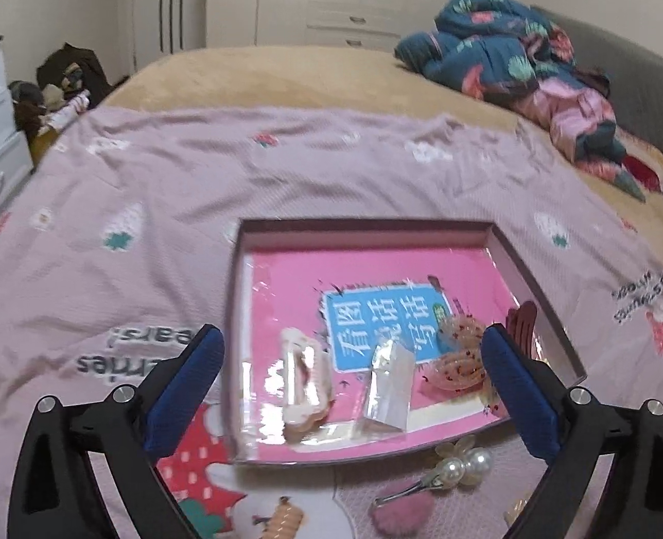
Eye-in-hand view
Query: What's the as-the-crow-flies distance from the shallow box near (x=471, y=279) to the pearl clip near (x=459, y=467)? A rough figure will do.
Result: around 220 mm
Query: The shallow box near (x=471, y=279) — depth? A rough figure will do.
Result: around 336 mm
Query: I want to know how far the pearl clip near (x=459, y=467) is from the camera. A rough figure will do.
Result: around 171 mm
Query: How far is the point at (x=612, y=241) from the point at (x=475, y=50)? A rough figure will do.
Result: around 916 mm
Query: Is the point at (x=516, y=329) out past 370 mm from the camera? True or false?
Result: false
